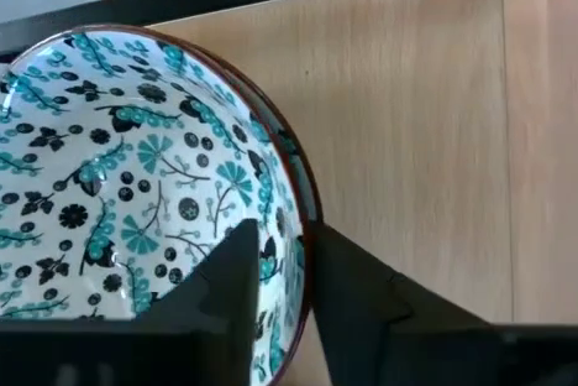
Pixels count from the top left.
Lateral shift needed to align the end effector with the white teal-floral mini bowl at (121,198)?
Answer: Left: 6 cm
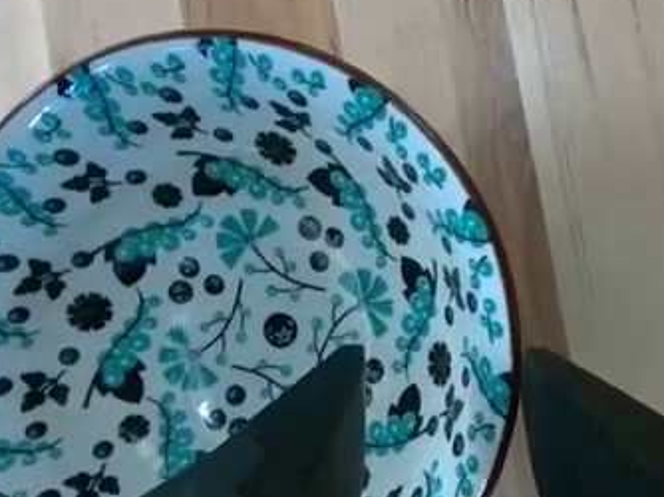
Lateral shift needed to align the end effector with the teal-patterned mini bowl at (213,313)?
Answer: Left: 6 cm
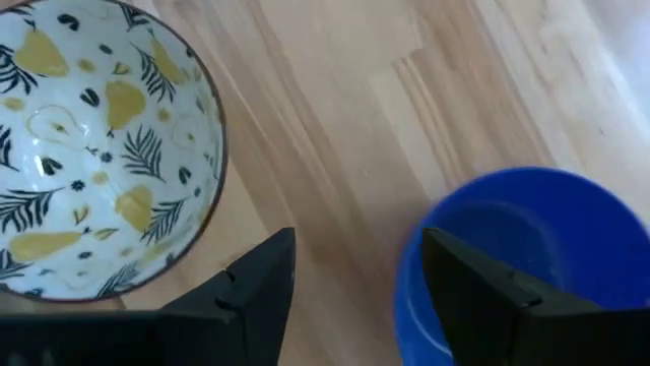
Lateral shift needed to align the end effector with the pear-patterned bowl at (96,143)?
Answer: Left: 13 cm
